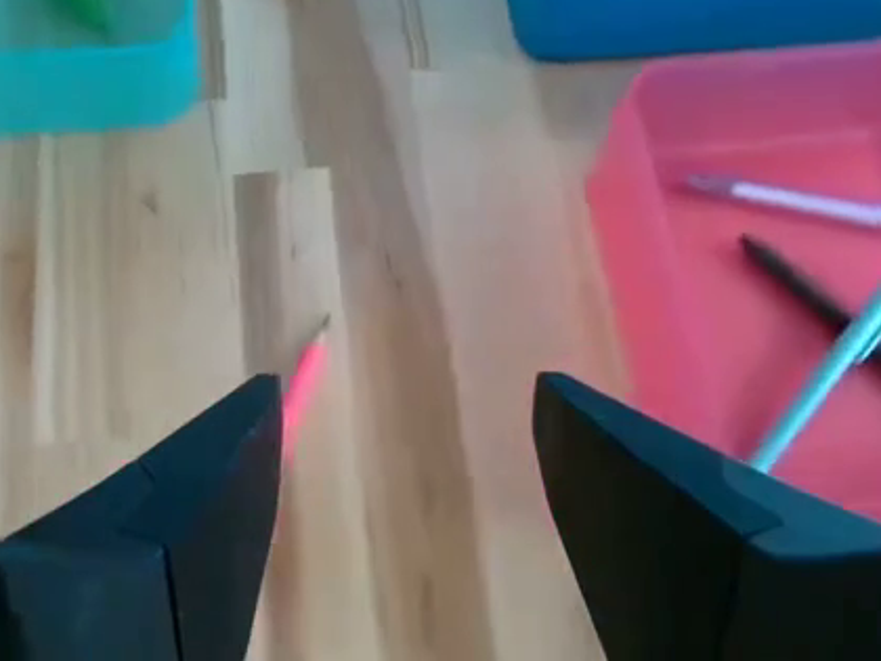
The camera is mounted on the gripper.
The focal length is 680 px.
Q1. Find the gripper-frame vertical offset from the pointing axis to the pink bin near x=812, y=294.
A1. 5.4 cm down

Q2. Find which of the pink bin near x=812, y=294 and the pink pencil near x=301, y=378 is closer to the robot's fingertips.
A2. pink pencil

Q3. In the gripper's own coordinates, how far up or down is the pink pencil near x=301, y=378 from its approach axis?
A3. 8.0 cm down

